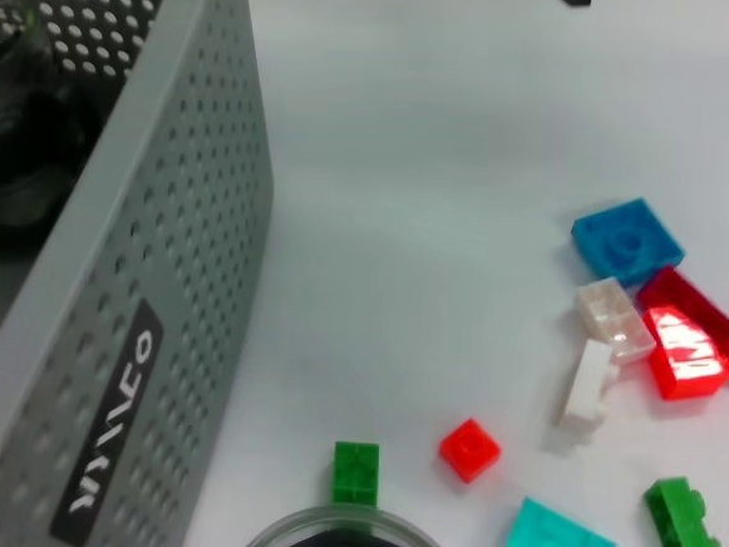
Can the camera see the green block right now? -> yes
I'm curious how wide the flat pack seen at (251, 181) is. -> not found
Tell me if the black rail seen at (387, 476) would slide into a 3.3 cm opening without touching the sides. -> not in view
